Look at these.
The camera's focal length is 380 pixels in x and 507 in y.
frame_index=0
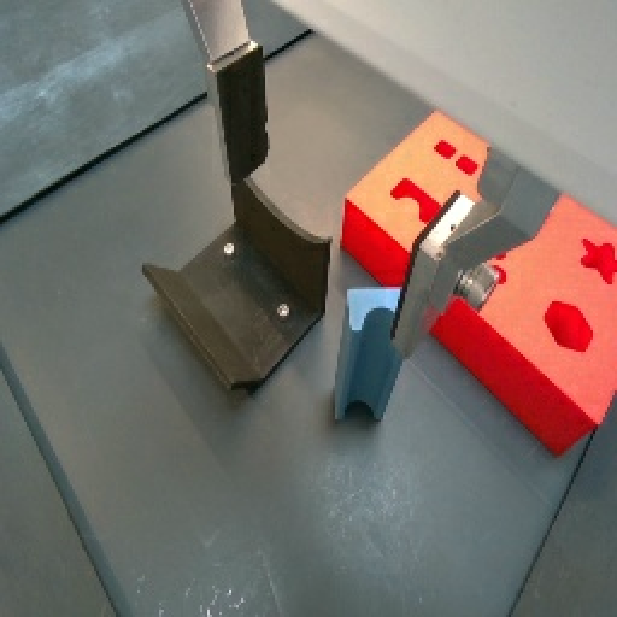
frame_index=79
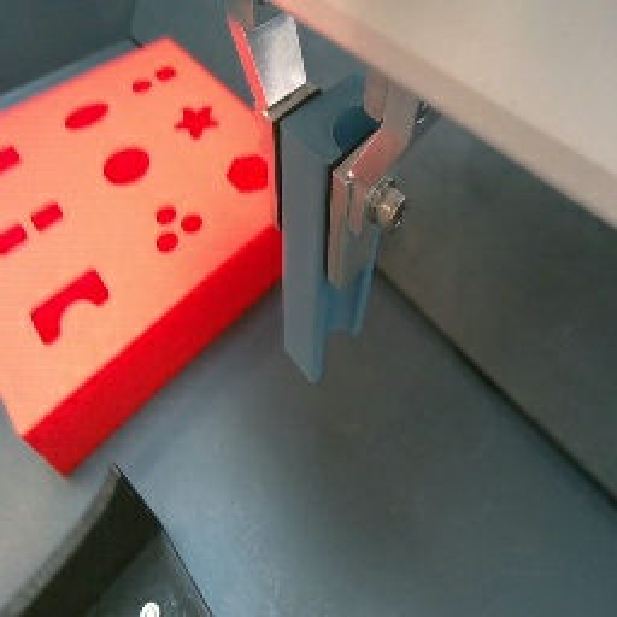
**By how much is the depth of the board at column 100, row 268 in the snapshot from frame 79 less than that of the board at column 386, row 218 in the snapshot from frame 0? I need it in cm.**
8.5 centimetres

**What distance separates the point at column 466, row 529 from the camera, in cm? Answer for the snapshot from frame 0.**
26.4 centimetres

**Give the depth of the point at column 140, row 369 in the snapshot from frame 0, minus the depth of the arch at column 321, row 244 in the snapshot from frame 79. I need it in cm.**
17.3 centimetres

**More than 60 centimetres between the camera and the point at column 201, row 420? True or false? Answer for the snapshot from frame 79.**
False

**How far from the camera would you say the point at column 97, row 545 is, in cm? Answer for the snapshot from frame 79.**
17.0 centimetres

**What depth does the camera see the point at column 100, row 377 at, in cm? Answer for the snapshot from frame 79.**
21.2 centimetres

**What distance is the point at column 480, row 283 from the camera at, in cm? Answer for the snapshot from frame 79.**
26.4 centimetres

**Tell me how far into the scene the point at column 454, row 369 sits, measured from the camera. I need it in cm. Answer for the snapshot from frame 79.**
27.4 centimetres

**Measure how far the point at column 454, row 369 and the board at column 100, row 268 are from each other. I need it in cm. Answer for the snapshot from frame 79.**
24.9 centimetres

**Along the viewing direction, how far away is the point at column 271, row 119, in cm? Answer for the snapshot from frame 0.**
46.8 centimetres

